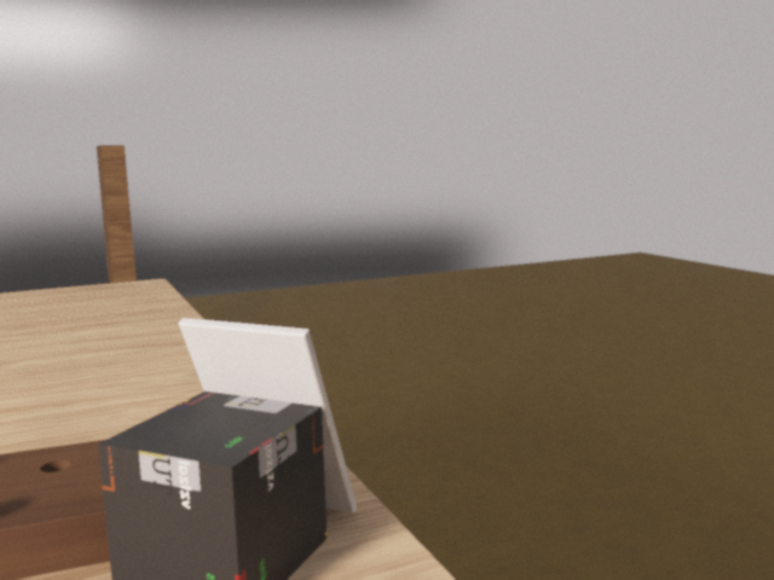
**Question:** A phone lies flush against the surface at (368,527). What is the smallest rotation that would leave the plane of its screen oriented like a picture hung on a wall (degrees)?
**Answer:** 90

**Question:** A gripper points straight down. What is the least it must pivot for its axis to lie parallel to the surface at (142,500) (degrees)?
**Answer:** 0

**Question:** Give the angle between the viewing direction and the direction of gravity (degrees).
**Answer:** 79

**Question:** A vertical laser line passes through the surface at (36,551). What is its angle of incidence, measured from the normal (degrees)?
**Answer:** 90

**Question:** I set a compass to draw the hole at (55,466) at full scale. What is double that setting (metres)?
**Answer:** 0.012

